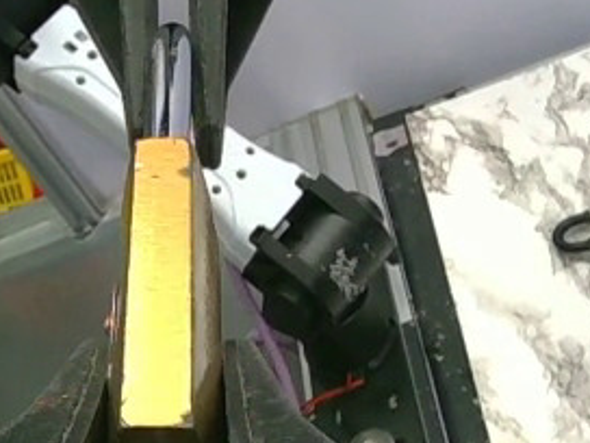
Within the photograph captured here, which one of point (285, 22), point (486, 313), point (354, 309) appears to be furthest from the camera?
point (285, 22)

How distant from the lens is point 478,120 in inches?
29.44

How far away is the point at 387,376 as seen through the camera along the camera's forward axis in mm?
597

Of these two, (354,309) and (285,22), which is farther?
(285,22)

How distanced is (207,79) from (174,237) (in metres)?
0.071

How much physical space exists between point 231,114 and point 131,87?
665mm

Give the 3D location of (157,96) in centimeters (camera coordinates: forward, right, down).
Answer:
(17.7, -2.9, -2.6)

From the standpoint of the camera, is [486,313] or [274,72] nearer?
[486,313]

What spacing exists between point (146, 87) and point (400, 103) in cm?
68.1

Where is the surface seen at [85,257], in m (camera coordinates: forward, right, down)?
(0.827, -0.208, 0.035)

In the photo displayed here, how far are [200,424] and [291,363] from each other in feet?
1.784

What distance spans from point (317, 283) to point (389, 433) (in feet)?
0.408

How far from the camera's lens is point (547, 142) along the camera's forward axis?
2.296ft

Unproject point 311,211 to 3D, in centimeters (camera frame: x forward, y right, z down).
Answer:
(52.9, 0.9, -0.6)

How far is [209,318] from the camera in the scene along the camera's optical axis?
11.9 centimetres

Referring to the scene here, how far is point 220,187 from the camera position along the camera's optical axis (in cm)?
52.2

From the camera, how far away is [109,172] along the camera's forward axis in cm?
85.4

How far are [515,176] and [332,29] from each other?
0.710 feet

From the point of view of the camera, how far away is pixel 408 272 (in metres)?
0.666

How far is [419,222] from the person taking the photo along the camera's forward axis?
0.698m

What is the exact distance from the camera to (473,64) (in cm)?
81.7

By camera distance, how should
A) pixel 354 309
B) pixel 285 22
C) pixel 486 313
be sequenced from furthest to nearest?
pixel 285 22 > pixel 486 313 > pixel 354 309
